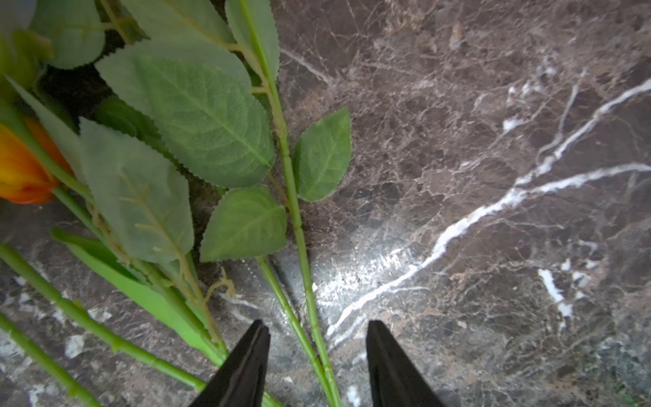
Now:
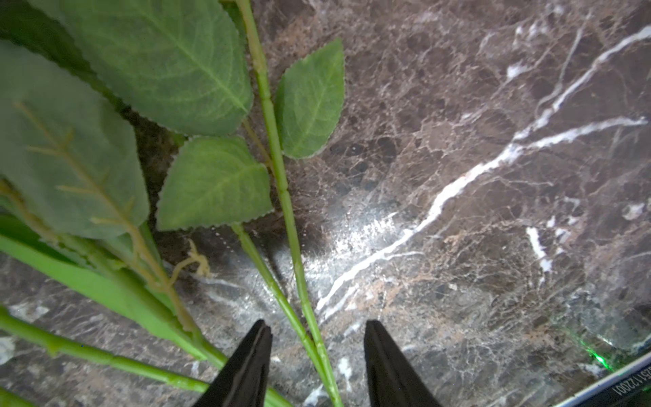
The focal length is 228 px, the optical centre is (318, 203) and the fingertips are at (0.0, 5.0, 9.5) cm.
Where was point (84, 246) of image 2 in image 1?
[146, 268]
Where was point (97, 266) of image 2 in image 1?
[153, 284]
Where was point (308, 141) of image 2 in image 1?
[319, 188]
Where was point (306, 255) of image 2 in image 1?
[318, 283]
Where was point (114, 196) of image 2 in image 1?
[170, 231]
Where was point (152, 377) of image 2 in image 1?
[183, 381]
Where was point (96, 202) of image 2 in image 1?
[158, 236]
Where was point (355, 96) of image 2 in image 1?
[361, 149]
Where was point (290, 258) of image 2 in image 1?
[303, 285]
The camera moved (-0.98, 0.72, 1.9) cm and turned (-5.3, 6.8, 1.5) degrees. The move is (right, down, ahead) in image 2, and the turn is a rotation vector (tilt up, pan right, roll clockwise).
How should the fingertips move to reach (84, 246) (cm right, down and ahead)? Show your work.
Same point in image 1: (146, 268)
Lens distortion: small
Without the rotation = (146, 268) rotated by (5.3, -6.8, -1.5) degrees = (106, 256)
Disparity in x = 106 - 84 = 22 px
Pixels from centre = 106 - 318 = -212 px
Depth = (focal length * move right - pixels from centre * move ahead) / disparity = (228 * (-0.98) - (-212) * 1.9) / 22 = (-223.44 - (-402.8)) / 22 = 179.36 / 22 = 8.2 cm
Right of the camera = (x - centre x) * depth / focal length = (84 - 318) * 8.2 / 228 = -8.4 cm
Down from the camera = (y - centre y) * depth / focal length = (246 - 203) * 8.2 / 228 = 1.5 cm
From the fingertips = (right, down, depth) - fingertips = (-8.4, 1.5, 8.2) - (0.0, 5.0, 9.5) = (-8.4, -3.5, -1.3) cm
Would the fingertips close on that exact spot? no
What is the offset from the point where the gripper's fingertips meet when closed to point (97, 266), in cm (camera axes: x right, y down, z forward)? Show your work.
Same point in image 1: (153, 284)
Lens distortion: small
Without the rotation = (153, 284) rotated by (5.3, -6.8, -1.5) degrees = (116, 273)
Disparity in x = 116 - 97 = 19 px
Pixels from centre = 116 - 318 = -202 px
Depth = (focal length * move right - pixels from centre * move ahead) / disparity = (228 * (-0.98) - (-202) * 1.9) / 19 = (-223.44 - (-383.8)) / 19 = 160.36 / 19 = 8.4 cm
Right of the camera = (x - centre x) * depth / focal length = (97 - 318) * 8.4 / 228 = -8.1 cm
Down from the camera = (y - centre y) * depth / focal length = (266 - 203) * 8.4 / 228 = 2.3 cm
From the fingertips = (right, down, depth) - fingertips = (-8.1, 2.3, 8.4) - (0.0, 5.0, 9.5) = (-8.1, -2.7, -1.1) cm
Would the fingertips close on that exact spot? no
